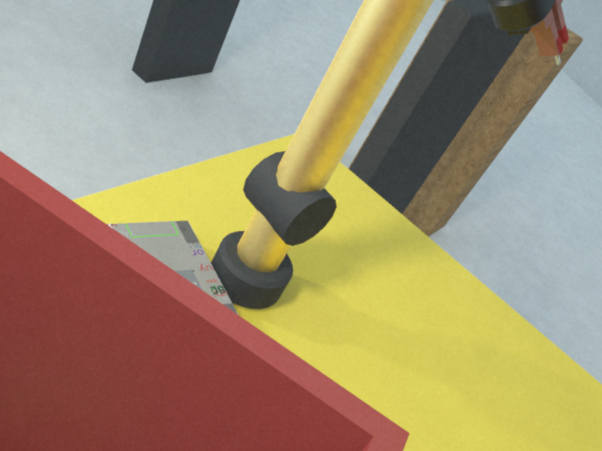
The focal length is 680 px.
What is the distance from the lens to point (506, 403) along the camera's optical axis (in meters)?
0.635

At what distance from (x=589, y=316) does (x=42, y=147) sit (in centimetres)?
171.5

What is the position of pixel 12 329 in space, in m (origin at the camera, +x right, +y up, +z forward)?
(-0.130, -0.047, 0.301)

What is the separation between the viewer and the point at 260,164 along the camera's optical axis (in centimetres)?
53.5

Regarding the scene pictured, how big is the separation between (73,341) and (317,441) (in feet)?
0.372

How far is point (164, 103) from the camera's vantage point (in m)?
2.054

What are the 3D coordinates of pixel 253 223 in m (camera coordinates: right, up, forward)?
(-0.039, 0.002, 0.555)

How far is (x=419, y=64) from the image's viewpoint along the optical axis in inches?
52.33

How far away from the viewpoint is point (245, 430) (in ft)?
0.883

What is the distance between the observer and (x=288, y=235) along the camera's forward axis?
52.8 centimetres

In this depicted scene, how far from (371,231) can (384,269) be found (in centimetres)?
5.9

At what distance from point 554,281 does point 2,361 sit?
216.8cm

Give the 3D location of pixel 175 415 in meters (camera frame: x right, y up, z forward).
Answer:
(-0.053, -0.080, 0.283)

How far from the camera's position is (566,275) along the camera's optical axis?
2.316 meters

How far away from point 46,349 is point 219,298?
252 mm

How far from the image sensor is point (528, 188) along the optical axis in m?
2.714

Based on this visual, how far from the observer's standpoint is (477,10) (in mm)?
1283
